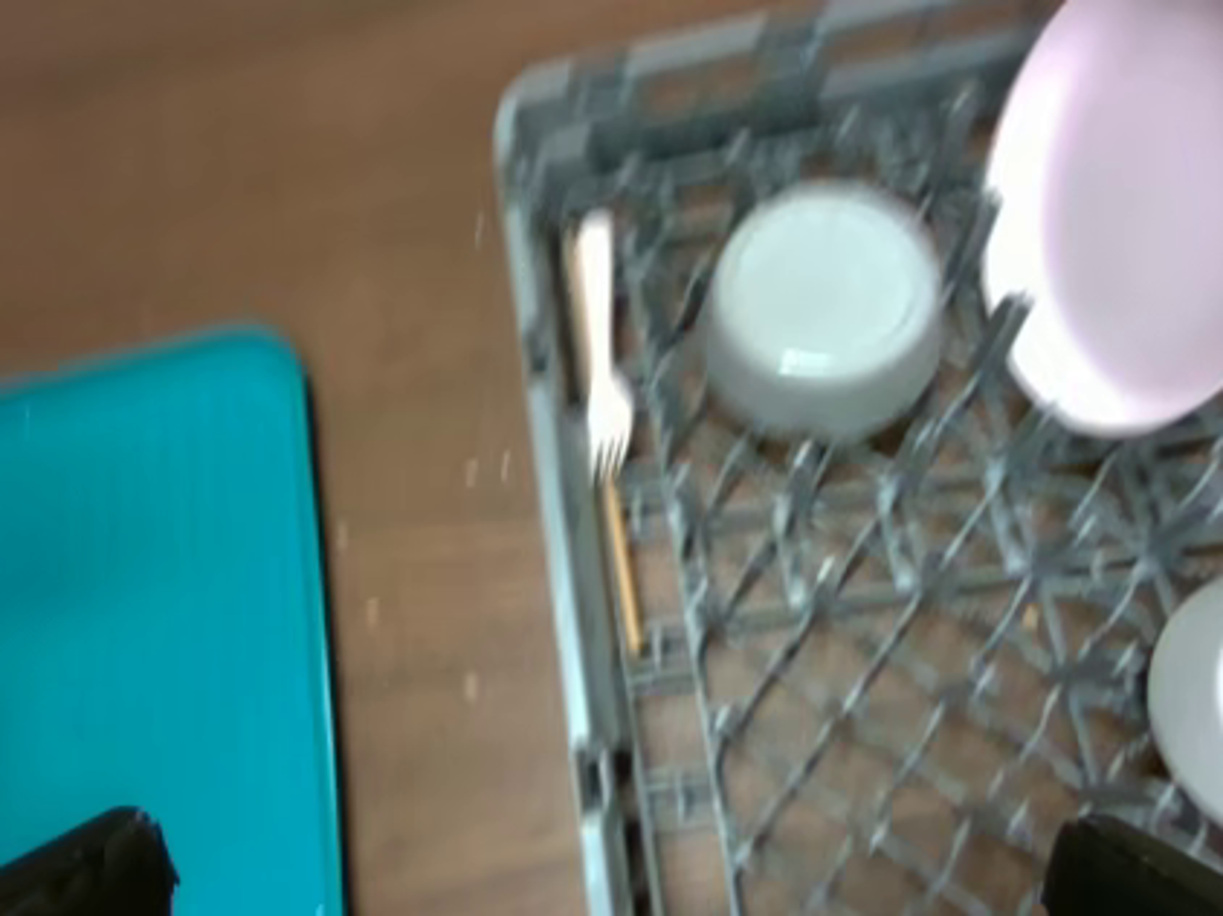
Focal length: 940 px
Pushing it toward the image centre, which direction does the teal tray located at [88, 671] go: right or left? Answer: right
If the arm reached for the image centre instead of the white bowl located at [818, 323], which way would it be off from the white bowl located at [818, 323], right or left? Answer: left
